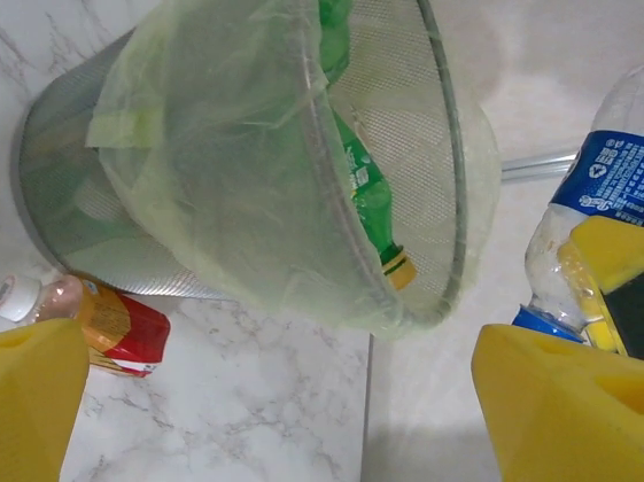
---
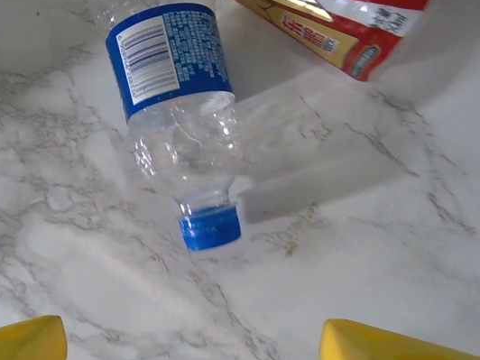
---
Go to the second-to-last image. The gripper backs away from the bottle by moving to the right.
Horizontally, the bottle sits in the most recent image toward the left.
